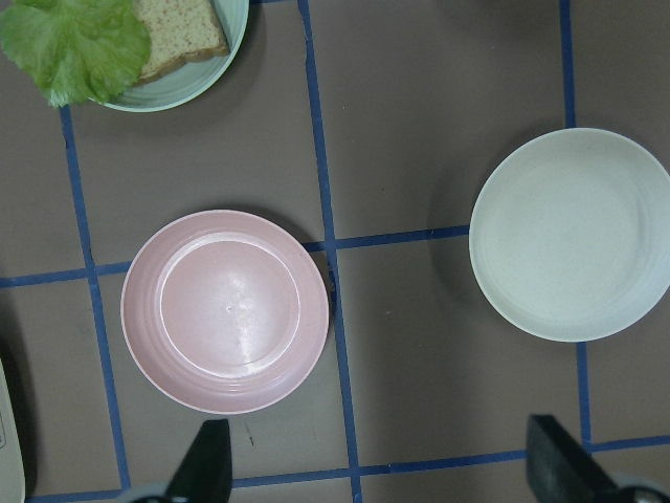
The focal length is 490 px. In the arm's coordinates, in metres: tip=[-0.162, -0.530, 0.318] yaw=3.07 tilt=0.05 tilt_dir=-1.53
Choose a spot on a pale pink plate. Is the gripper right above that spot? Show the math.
Pale pink plate: pixel (224, 301)
Going straight down, the gripper lands at: (354, 289)
Offset right in the picture ≈ -0.132 m
Offset up in the picture ≈ -0.009 m
Picture right, in the arm's axes = (cos(yaw), sin(yaw)) = (cos(3.07), sin(3.07)) = (-0.997, 0.072)
Picture up, in the arm's axes = (-sin(yaw), cos(yaw)) = (-0.072, -0.997)
Move = offset right * picture right + offset up * picture up = -0.132 * (-0.997, 0.072) + (-0.009) * (-0.072, -0.997) = (0.132, -0.001) m
New position = tip + move = (-0.162, -0.530) + (0.132, -0.001) = (-0.030, -0.531) m
Length of the move = sqrt(0.132^2 + (-0.001)^2) = 0.132 m
Lined up (within 0.02 m)? 0.132 >= 0.02, so no
